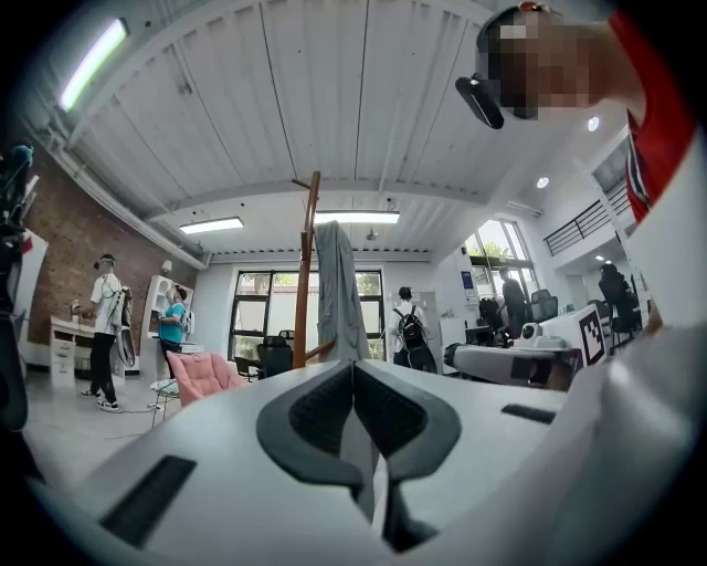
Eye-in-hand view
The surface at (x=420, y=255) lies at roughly 3.90 m from the camera.
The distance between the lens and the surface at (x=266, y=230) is 2.86 m.
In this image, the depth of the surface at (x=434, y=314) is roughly 3.24 m.
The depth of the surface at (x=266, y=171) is 1.69 m.
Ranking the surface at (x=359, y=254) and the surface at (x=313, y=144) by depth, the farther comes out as the surface at (x=359, y=254).
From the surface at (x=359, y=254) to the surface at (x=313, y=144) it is 2.62 m.
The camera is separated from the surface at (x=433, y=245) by 3.65 m.
